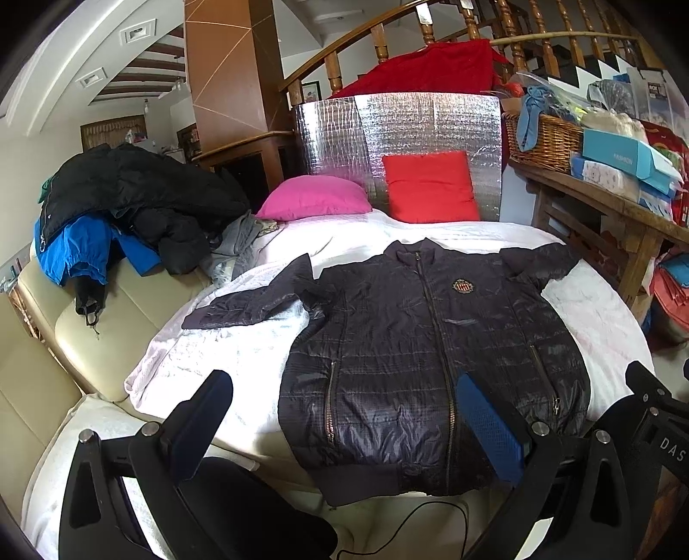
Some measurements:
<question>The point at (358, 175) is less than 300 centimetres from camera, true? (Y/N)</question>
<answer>Y</answer>
